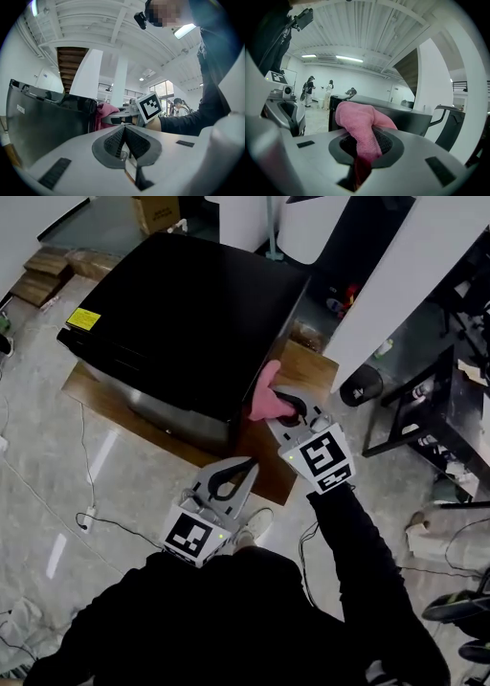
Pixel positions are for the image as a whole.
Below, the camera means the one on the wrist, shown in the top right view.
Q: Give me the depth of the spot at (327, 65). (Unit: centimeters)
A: 300.9 cm
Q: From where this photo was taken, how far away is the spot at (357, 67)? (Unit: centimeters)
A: 323.7 cm
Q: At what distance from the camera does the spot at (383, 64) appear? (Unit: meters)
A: 2.579 m
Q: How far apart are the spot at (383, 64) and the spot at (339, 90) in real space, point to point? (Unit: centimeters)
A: 298.3 cm
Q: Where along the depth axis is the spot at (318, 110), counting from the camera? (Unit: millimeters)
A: 2561 mm
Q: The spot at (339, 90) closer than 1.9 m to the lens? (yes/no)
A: no
